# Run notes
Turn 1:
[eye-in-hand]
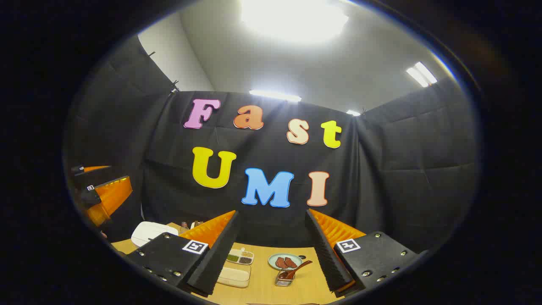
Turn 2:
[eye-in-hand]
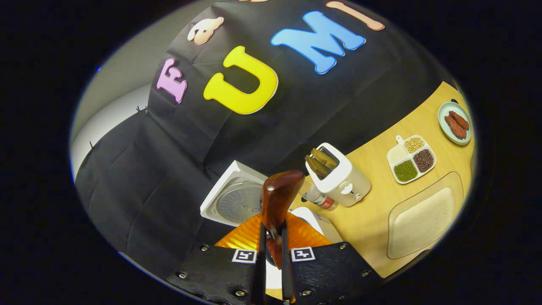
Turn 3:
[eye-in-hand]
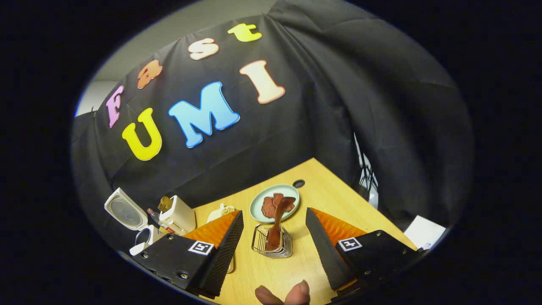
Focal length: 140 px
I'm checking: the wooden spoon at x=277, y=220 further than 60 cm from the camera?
no
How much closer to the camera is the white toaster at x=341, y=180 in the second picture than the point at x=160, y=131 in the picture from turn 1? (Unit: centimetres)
49 cm
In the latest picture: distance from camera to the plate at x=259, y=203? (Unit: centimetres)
approx. 52 cm
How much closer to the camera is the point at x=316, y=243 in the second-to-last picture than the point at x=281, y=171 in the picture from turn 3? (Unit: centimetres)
71 cm
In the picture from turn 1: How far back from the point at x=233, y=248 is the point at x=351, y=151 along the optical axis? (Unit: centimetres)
approx. 39 cm
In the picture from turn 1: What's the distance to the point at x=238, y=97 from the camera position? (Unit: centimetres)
approx. 105 cm
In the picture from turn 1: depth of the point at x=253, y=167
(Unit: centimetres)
approx. 94 cm
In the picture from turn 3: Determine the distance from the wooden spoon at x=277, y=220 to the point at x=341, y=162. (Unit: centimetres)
approx. 62 cm
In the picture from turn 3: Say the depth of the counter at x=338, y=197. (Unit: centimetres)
approx. 39 cm
